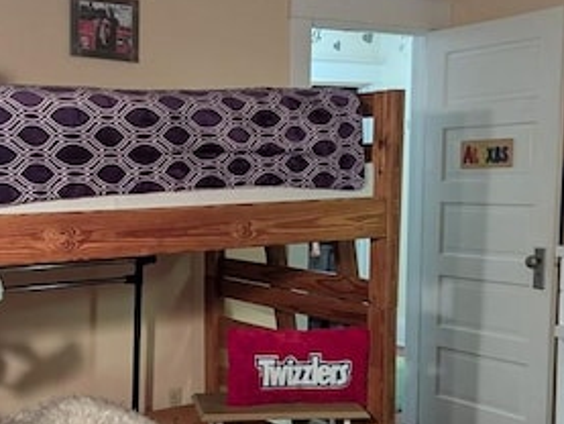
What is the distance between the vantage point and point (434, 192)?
179 inches

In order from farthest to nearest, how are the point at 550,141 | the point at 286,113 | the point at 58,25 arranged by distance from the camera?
1. the point at 550,141
2. the point at 58,25
3. the point at 286,113

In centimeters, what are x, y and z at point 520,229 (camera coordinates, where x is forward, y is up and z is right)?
(416, -8, 102)

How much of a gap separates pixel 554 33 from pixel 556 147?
0.47m

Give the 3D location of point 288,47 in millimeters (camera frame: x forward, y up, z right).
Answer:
(4022, 691, 16)

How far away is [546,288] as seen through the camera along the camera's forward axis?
4053 mm

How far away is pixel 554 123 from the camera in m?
4.04

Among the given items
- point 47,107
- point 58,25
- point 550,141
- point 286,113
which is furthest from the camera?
point 550,141

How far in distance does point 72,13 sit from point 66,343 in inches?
48.9

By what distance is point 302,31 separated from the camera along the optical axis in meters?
4.04

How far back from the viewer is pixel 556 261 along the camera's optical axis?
4033mm

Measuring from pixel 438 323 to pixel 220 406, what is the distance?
183 centimetres

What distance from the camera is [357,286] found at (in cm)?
308

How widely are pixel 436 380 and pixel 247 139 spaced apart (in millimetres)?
2246

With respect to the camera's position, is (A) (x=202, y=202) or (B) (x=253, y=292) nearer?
(A) (x=202, y=202)

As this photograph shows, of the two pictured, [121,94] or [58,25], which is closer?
[121,94]

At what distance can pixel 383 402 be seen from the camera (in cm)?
302

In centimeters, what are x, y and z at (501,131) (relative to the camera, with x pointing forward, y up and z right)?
(426, 34, 95)

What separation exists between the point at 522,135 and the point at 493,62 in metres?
0.37

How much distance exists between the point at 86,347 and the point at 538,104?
7.05 feet

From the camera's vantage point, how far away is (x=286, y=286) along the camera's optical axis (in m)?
3.40

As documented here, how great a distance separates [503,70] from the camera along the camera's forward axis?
4.25m

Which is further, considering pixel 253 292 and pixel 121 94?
pixel 253 292
